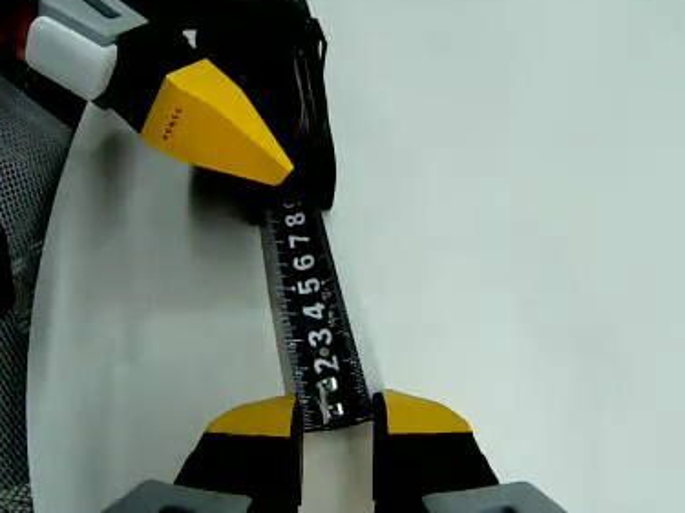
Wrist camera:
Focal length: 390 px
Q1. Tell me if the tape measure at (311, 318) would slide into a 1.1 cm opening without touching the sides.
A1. nope

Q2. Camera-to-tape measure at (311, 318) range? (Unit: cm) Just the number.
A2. 12.5

